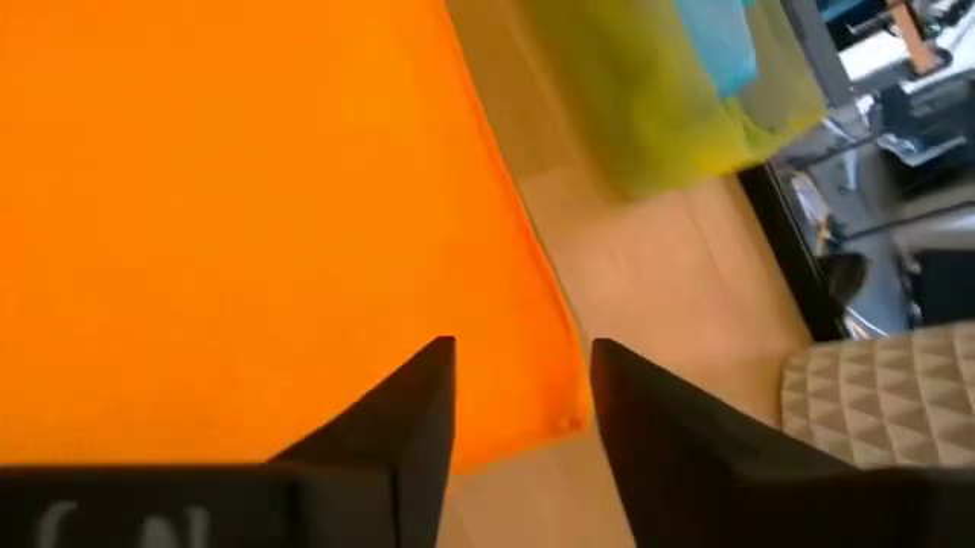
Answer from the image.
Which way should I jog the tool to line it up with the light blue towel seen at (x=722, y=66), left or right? Right, I think.
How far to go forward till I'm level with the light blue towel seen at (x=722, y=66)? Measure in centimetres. 17.0 cm.
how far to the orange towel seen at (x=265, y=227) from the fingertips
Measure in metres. Something like 0.088 m.
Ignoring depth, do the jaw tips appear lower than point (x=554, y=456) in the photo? No.
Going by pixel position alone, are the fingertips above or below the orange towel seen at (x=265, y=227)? In the picture, the fingertips are below the orange towel seen at (x=265, y=227).
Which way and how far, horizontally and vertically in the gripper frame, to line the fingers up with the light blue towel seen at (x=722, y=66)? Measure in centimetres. Move the gripper 10.7 cm right and 6.7 cm up.
